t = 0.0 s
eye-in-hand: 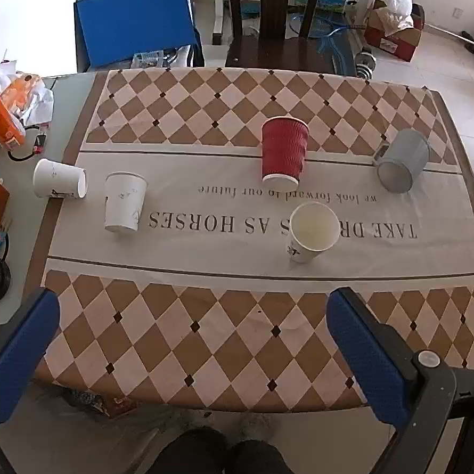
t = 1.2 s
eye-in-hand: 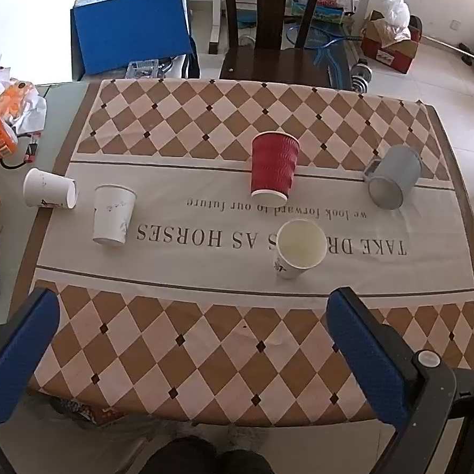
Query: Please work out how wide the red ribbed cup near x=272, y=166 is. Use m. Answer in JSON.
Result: {"value_m": 0.076}
